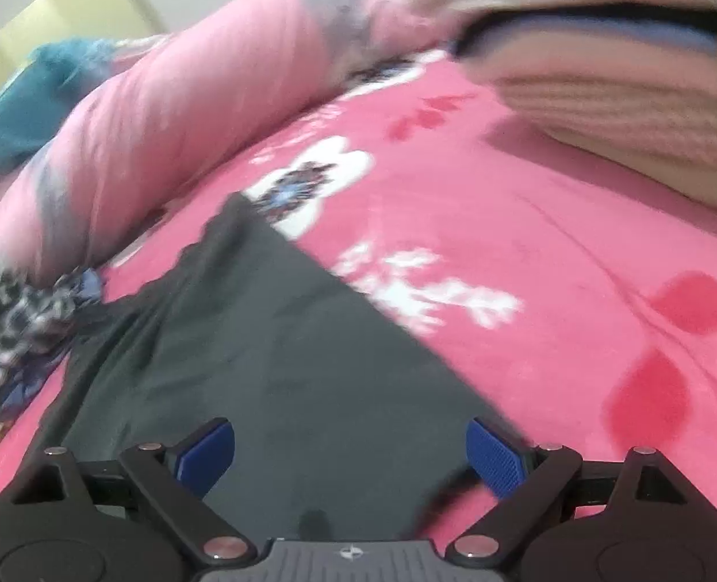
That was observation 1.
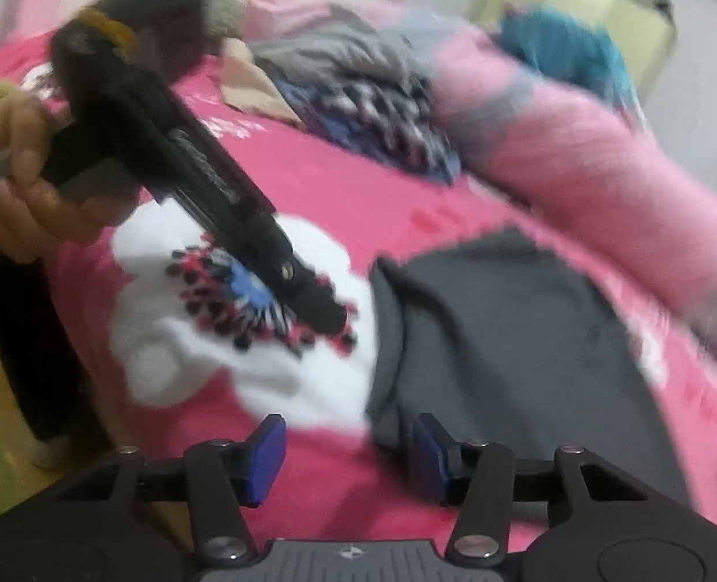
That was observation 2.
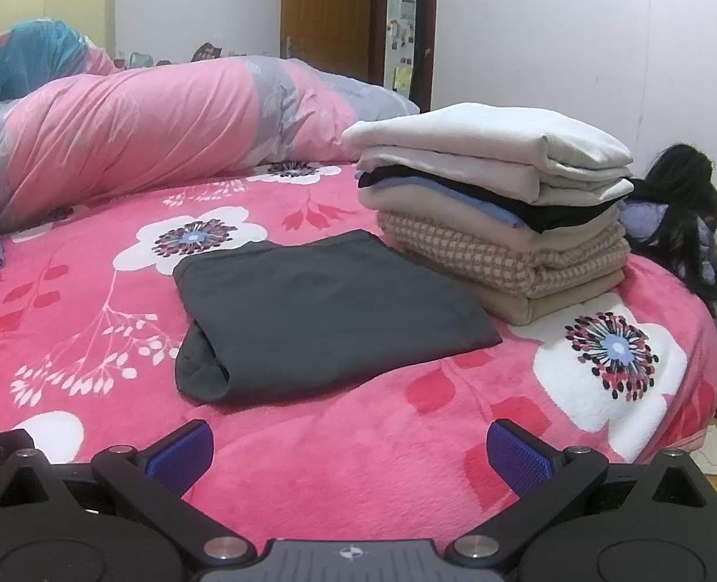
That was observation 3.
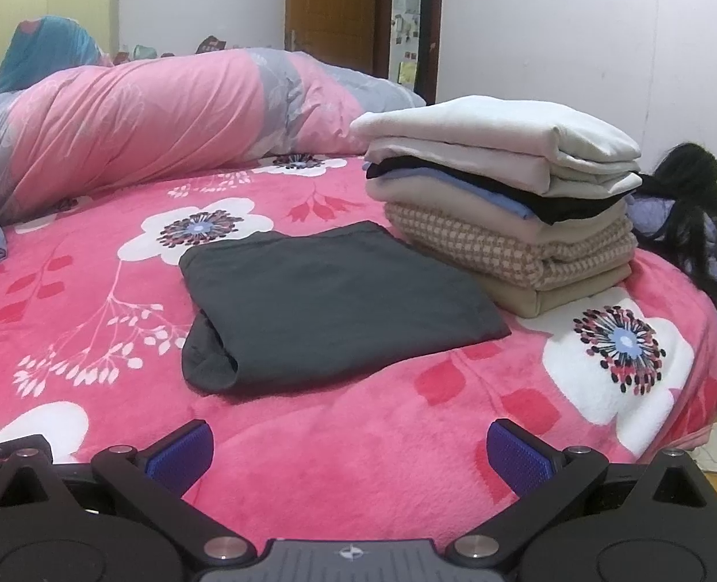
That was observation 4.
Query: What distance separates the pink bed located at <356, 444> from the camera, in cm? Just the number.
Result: 25.6
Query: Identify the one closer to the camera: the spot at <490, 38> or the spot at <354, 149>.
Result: spot at <354, 149>
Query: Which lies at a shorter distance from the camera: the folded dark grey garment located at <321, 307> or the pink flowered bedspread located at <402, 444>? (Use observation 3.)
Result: pink flowered bedspread
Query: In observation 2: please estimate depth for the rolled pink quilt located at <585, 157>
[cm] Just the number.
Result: 70.7
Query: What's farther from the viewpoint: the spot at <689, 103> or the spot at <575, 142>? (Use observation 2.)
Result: spot at <689, 103>
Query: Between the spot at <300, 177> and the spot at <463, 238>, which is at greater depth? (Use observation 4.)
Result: spot at <300, 177>
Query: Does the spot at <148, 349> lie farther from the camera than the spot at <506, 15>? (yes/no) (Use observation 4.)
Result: No.
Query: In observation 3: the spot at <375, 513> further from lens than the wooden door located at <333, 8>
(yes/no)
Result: No.
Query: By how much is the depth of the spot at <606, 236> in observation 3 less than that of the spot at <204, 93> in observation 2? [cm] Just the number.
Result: 20.0
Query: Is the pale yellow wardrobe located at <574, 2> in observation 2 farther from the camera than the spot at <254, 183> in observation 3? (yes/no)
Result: Yes.
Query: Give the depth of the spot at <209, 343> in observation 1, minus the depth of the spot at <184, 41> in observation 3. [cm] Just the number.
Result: -171.4
